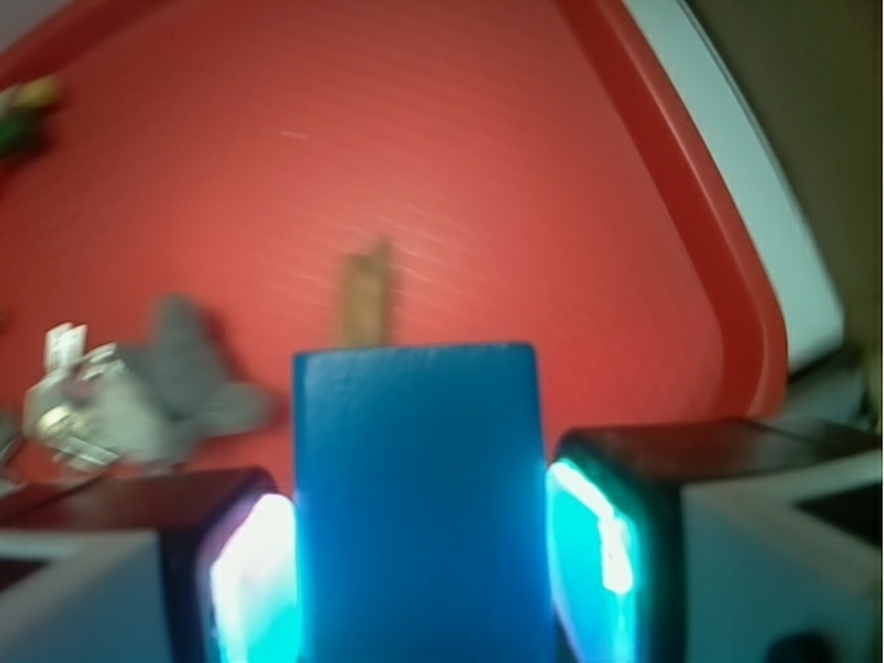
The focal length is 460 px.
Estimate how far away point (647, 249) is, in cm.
18.2
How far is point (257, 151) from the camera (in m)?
0.187
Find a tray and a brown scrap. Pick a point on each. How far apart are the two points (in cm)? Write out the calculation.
Tray: at (553, 206), depth ≈ 18.4 cm
Brown scrap: at (366, 297), depth ≈ 18.4 cm
Gap across the image ≈ 8.4 cm
Depth gap = 18.4 − 18.4 = 0.0 cm
Distance = √(gap across the image² + depth gap²) = √(8.4² + 0.0²) = 8.4 cm
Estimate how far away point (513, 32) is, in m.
0.186
